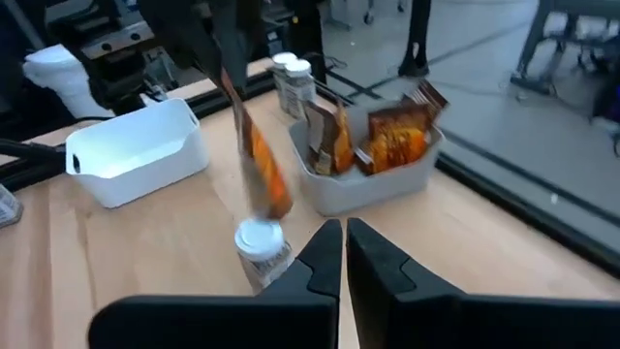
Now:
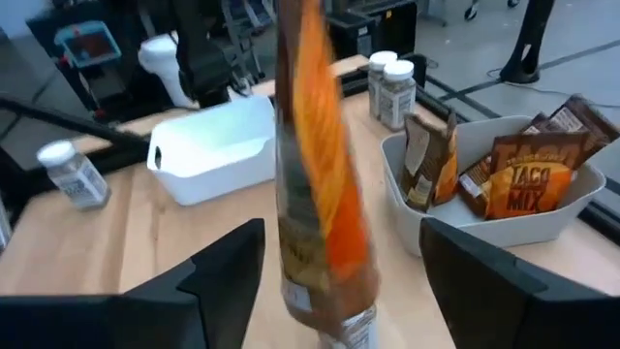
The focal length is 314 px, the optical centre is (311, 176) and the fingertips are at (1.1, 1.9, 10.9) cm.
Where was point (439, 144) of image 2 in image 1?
[330, 123]
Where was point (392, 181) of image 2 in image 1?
[299, 158]
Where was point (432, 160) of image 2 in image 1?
[328, 137]
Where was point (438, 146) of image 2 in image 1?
[330, 125]
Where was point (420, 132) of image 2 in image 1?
[316, 115]
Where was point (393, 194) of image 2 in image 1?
[301, 166]
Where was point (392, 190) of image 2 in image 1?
[301, 165]
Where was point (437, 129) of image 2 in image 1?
[326, 110]
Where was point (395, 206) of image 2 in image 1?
[306, 177]
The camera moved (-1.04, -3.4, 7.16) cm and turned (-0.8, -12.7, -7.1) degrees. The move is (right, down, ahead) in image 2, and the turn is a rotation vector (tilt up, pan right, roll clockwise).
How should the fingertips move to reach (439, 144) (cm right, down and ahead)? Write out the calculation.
In image 1: (330, 123)
Lens distortion: small
Without the rotation = (330, 123) rotated by (0.8, 12.7, 7.1) degrees = (409, 123)
Shift in x = 409 − 439 = -30 px
Pixels from centre = 409 − 311 = 98 px
Depth = (focal length × move right − pixels from centre × move ahead) / shift = (314 × (-1.04) − 98 × 7.16) / (-30) = (-326.56 − 701.68) / (-30) = -1028.24 / (-30) = 34.3 cm
Right of the camera = (x − centre x) × depth / focal length = (439 − 311) × 34.3 / 314 = 14.0 cm
Down from the camera = (y − centre y) × depth / focal length = (144 − 176) × 34.3 / 314 = -3.5 cm
From the fingertips = (right, down, depth) − fingertips = (14.0, -3.5, 34.3) − (1.1, 1.9, 10.9) = (12.9, -5.4, 23.4) cm
If I closed now, would that point be between the fingertips? no
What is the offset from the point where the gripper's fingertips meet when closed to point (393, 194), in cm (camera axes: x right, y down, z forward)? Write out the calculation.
In image 1: (301, 166)
Lens distortion: small
Without the rotation = (301, 166) rotated by (0.8, 12.7, 7.1) degrees = (373, 165)
Shift in y = 165 − 194 = -29 px
Pixels from centre = 165 − 176 = -11 px
Depth = (focal length × move down − pixels from centre × move ahead) / shift = (314 × (-3.4) − (-11) × 7.16) / (-29) = (-1067.6 − (-78.76)) / (-29) = -988.84 / (-29) = 34.1 cm
Right of the camera = (x − centre x) × depth / focal length = (393 − 311) × 34.1 / 314 = 8.9 cm
Down from the camera = (y − centre y) × depth / focal length = (194 − 176) × 34.1 / 314 = 2.0 cm
From the fingertips = (right, down, depth) − fingertips = (8.9, 2.0, 34.1) − (1.1, 1.9, 10.9) = (7.8, 0.1, 23.2) cm
If I closed now, would that point be between the fingertips? no
